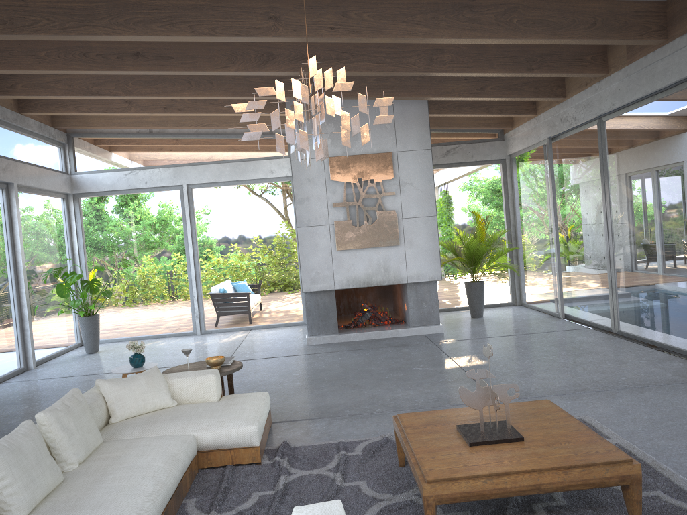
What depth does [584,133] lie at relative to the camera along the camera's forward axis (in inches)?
314

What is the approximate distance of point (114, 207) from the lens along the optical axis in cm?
1055

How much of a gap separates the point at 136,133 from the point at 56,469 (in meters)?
8.35

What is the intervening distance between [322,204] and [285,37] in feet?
10.7

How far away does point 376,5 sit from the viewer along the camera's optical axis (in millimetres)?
5579

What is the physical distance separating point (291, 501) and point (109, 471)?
1.05 m

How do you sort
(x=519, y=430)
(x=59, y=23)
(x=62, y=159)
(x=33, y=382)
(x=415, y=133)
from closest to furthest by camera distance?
(x=519, y=430) → (x=59, y=23) → (x=33, y=382) → (x=415, y=133) → (x=62, y=159)

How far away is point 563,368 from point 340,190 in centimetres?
400

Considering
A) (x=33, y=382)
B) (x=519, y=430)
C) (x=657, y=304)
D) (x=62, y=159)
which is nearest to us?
(x=519, y=430)

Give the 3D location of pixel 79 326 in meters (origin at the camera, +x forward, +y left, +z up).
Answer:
(9.46, 4.20, -1.09)

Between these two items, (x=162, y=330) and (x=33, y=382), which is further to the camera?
(x=162, y=330)

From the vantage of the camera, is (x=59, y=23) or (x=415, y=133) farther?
(x=415, y=133)

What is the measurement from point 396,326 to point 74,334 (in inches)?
222

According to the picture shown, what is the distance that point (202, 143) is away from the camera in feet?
34.7

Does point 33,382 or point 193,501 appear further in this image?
point 33,382

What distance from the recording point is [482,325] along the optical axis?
9.03 m

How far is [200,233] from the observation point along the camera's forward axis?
34.9ft

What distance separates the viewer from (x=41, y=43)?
6.59 metres

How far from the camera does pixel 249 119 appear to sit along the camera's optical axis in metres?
3.04

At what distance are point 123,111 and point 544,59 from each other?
19.5ft

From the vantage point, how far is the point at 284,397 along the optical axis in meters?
5.85

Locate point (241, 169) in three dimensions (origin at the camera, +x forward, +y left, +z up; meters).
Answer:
(10.57, 1.81, 1.56)

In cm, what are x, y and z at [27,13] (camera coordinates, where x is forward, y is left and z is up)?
(544, 289, 224)
